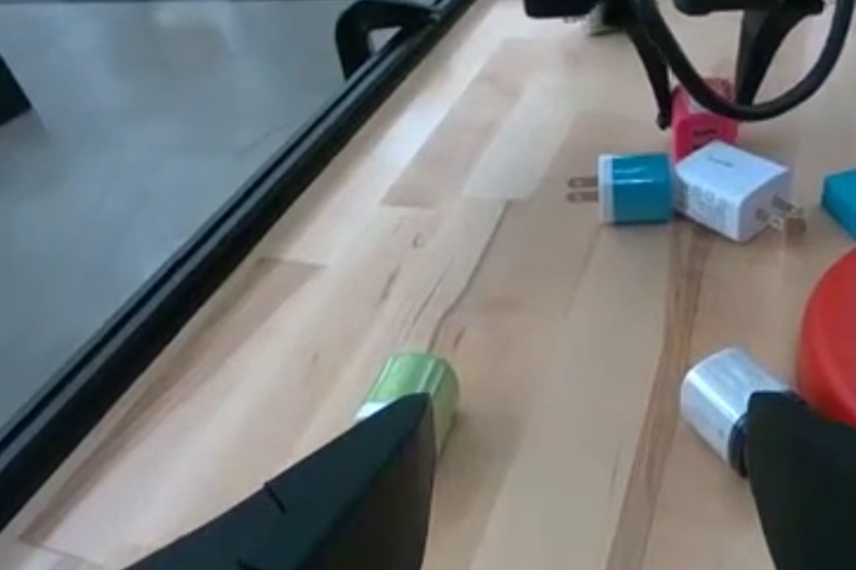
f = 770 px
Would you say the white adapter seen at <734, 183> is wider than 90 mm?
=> No
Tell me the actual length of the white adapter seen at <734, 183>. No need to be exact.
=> Approx. 66 mm
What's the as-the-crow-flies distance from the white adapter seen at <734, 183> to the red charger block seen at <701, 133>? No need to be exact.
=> Approx. 59 mm
